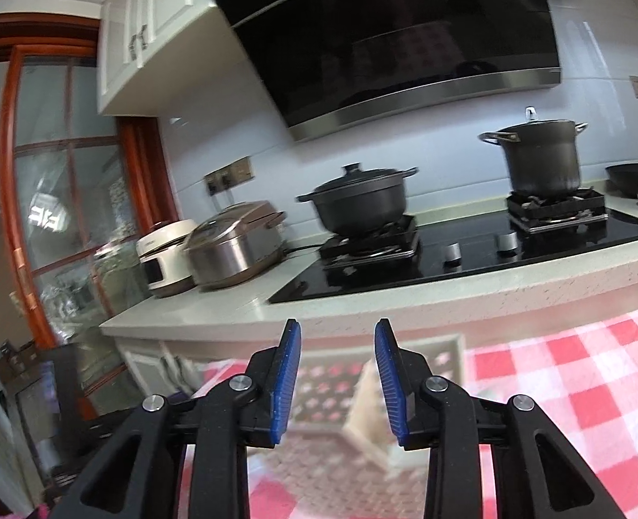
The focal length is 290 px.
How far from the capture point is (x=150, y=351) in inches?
29.09

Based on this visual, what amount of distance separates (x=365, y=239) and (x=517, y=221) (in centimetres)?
36.1

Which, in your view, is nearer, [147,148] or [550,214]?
[550,214]

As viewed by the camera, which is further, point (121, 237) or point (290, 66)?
point (121, 237)

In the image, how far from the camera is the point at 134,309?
920mm

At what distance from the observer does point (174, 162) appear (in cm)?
123.3

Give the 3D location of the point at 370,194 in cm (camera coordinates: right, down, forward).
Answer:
(10.7, -13.4, 58.9)

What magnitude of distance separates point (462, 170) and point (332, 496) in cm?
90.9

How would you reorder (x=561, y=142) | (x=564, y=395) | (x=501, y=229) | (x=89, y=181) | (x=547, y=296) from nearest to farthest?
(x=564, y=395), (x=547, y=296), (x=561, y=142), (x=501, y=229), (x=89, y=181)

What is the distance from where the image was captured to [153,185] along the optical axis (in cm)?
123.8

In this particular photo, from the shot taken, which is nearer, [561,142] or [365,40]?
[561,142]

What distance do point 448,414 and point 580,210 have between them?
2.053 ft

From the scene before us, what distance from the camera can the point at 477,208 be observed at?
80.4 centimetres

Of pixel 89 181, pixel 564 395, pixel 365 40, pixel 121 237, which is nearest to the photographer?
pixel 564 395

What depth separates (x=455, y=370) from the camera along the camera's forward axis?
0.177 meters

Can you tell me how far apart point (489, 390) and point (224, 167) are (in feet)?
3.833

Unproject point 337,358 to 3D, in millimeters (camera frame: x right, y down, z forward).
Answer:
(14, 77, 220)

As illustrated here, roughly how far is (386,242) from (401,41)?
552mm

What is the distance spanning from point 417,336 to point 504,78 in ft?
2.499

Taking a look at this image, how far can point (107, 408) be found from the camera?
34.53 inches

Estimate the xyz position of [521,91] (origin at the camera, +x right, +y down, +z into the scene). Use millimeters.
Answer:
(638, -541, 648)

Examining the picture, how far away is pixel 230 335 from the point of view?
52.7cm

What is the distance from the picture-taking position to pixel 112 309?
103.3 centimetres
